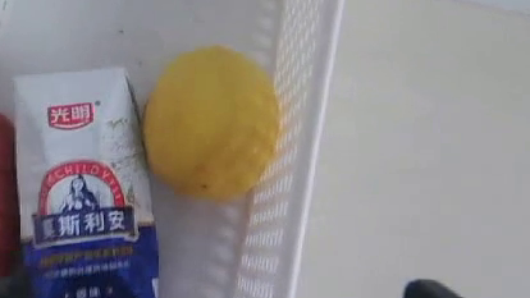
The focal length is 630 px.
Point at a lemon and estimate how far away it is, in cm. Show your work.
Location: (213, 109)
Edge pixels: (196, 196), (228, 50)
Size in pixels = √((228 − 196)² + (196 − 50)²) = 149 px
True size ≈ 6.1 cm
Distance from the camera = focal length × true size ÷ size in pixels = 630 × 6.1 ÷ 149 = 25.8 cm
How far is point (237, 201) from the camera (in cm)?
28.1
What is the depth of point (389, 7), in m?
0.308
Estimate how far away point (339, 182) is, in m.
0.291
